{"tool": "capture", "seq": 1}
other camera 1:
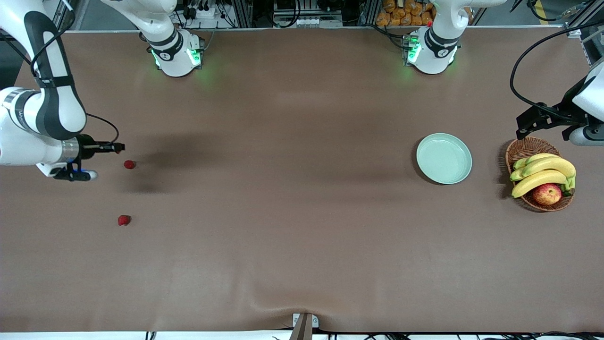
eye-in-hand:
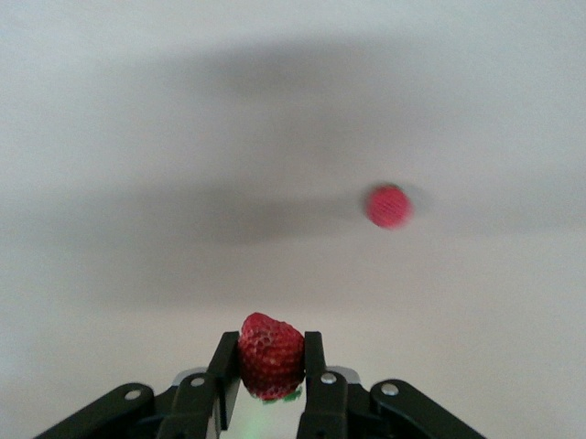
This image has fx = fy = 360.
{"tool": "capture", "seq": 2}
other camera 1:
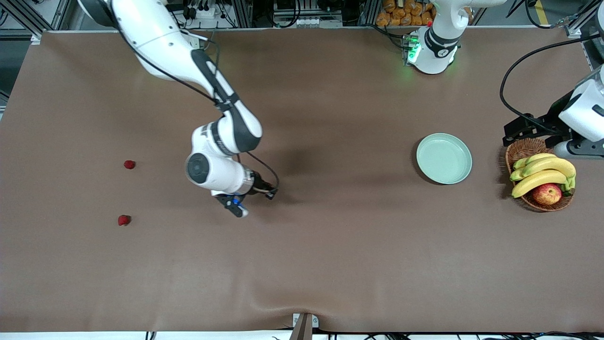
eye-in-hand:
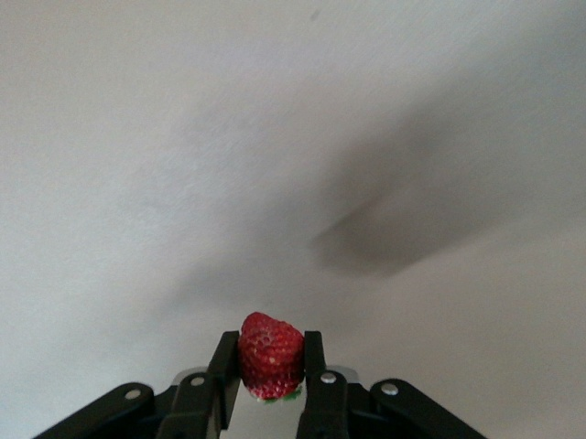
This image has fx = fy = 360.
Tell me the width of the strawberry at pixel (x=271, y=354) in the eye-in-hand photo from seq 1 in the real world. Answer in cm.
Approximately 2.6 centimeters
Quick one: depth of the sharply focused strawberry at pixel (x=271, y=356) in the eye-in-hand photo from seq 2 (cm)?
Approximately 13.1 centimeters
